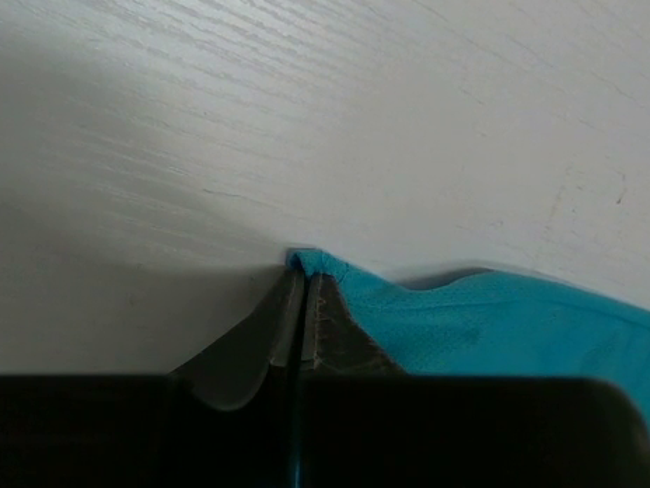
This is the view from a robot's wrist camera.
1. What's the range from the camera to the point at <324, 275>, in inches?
approx. 5.6 in
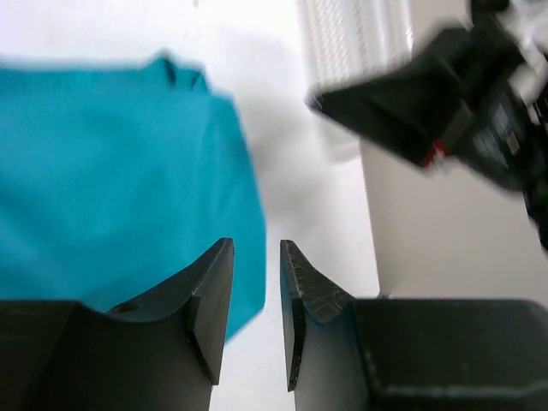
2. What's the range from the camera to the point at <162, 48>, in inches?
approx. 10.4 in
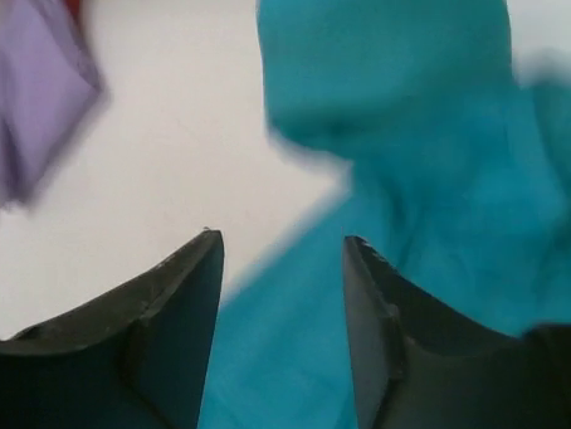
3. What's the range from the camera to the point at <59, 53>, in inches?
approx. 23.0 in
